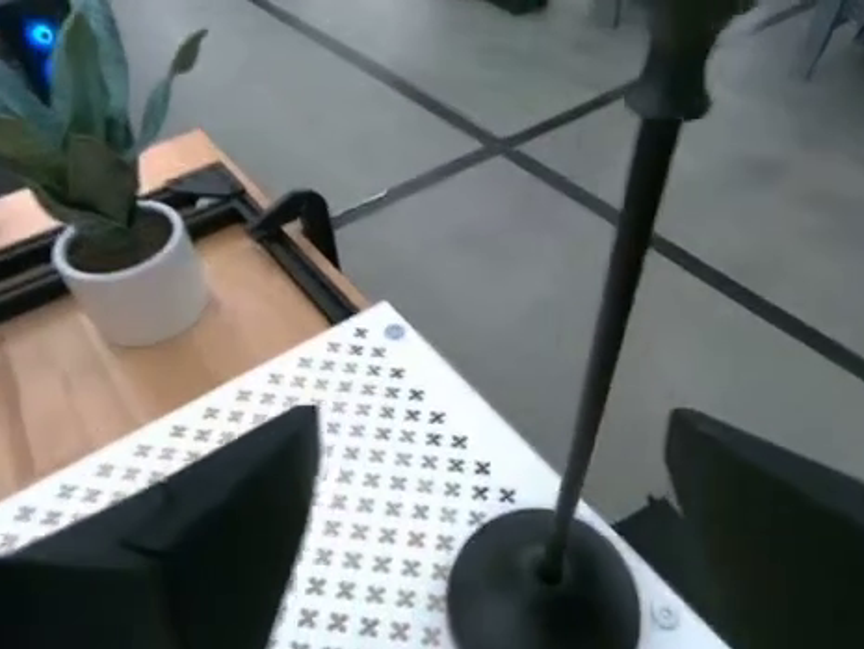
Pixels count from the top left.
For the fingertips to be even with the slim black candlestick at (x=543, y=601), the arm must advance 6.1 centimetres.
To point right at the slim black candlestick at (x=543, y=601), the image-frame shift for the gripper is down.
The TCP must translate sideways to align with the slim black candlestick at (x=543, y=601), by 2.3 centimetres right.
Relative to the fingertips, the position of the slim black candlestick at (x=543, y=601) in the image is lower.
